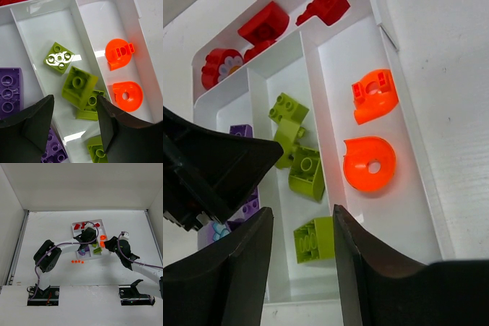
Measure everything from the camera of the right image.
- Checking: how far is the pale flower seen at (217, 230) from my camera right now? Tell me briefly.
- Approximately 317 mm.
- How far should you strafe to line up with the pale flower seen at (217, 230)? Tell me briefly.
- Approximately 100 mm left.
- What is the Euclidean distance from the gripper fingertips to the lime brick seen at (315, 238)? Tell me briefly.
- roughly 88 mm
